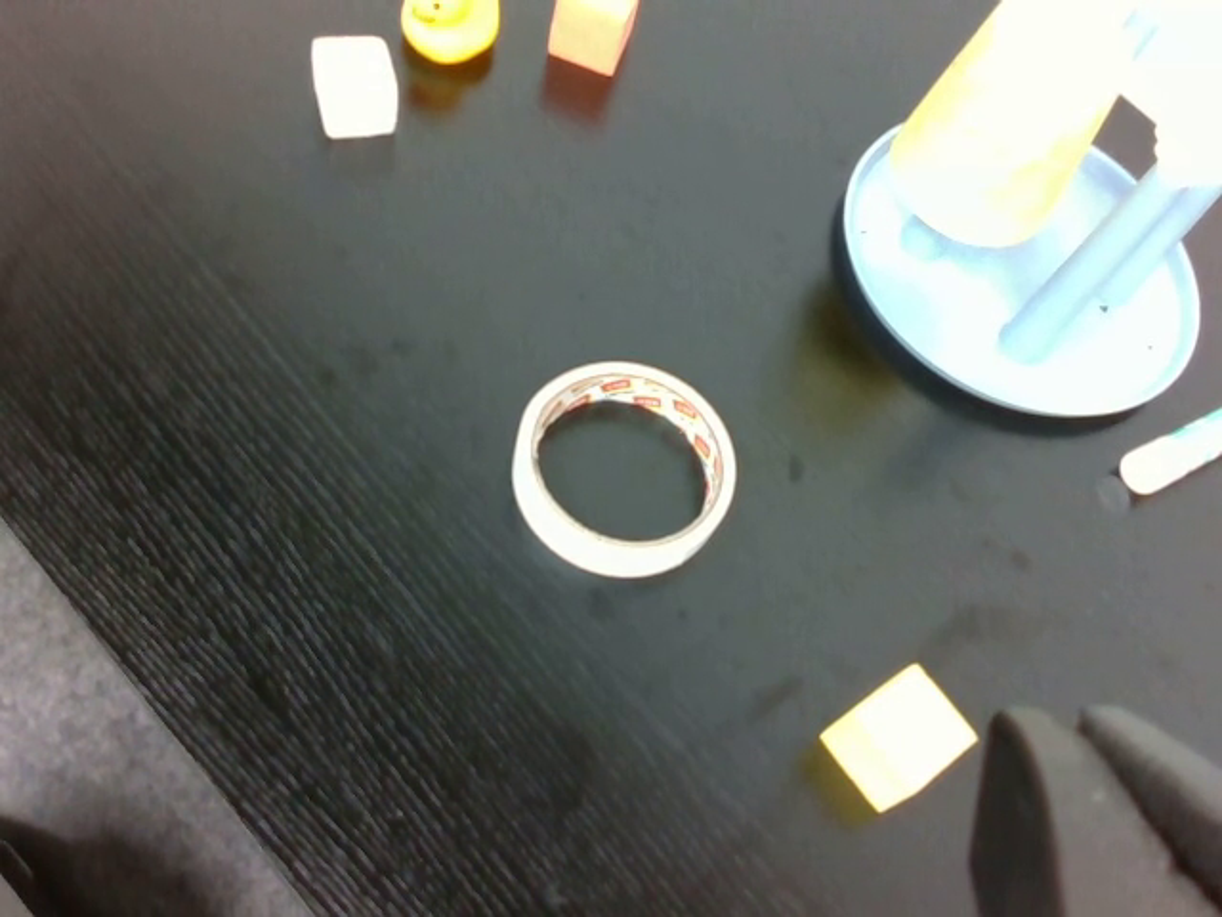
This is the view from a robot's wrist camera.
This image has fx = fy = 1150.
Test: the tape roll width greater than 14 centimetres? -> no
